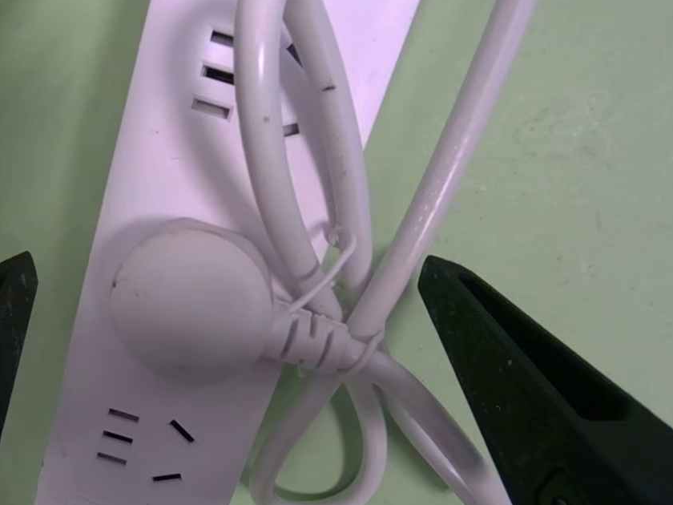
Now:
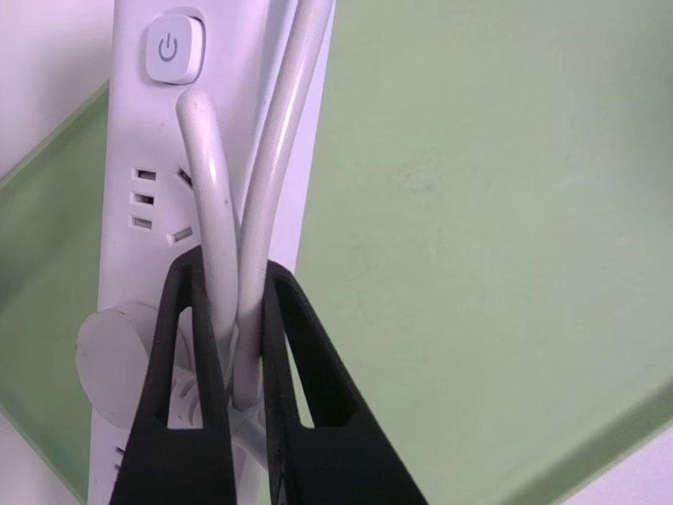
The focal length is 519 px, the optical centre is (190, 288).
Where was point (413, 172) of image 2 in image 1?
[564, 123]
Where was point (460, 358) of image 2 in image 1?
hidden
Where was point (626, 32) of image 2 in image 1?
out of view
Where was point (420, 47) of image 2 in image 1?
out of view
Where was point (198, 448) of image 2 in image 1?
on the gripper
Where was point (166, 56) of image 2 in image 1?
out of view
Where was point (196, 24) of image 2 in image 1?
out of view
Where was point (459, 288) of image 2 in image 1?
[628, 324]
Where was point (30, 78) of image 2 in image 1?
out of view
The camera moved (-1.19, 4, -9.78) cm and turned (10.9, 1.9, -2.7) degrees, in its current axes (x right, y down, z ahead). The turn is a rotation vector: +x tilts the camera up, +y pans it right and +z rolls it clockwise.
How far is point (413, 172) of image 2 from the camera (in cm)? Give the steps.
Same point in image 1: (564, 123)
Lens distortion: small
With the camera's turn undone = (564, 123) rotated by (-10.9, -1.9, 2.7) degrees = (530, 245)
Shift in x = 530 - 413 = 117 px
Pixels from centre = 530 - 190 = 340 px
Depth = (focal length * move right - pixels from centre * move ahead) / shift = (519 * (-1.19) - 340 * (-9.78)) / 117 = (-617.61 - (-3325.2)) / 117 = 2707.59 / 117 = 23.1 cm
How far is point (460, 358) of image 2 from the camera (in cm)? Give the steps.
Same point in image 1: hidden, so can't triangulate
Estimated depth ≈ 23.2 cm
